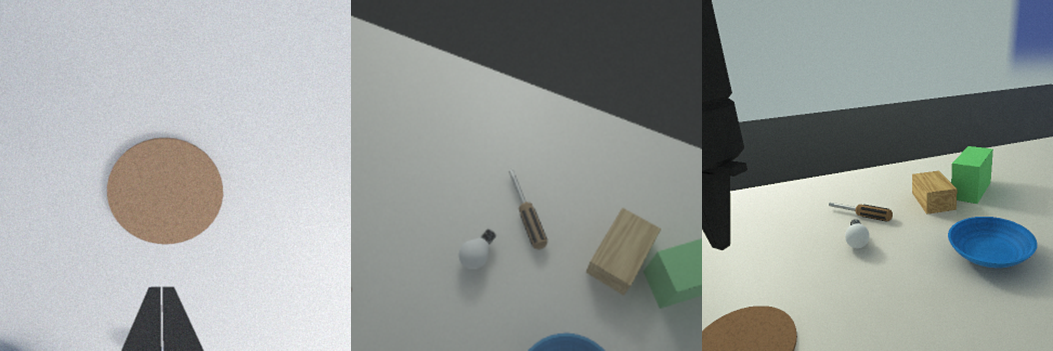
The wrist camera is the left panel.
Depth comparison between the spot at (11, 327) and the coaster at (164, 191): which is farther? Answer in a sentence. I'd go with the spot at (11, 327).
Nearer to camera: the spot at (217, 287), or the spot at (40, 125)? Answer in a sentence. The spot at (40, 125) is in front.
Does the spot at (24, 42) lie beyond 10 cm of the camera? Yes.
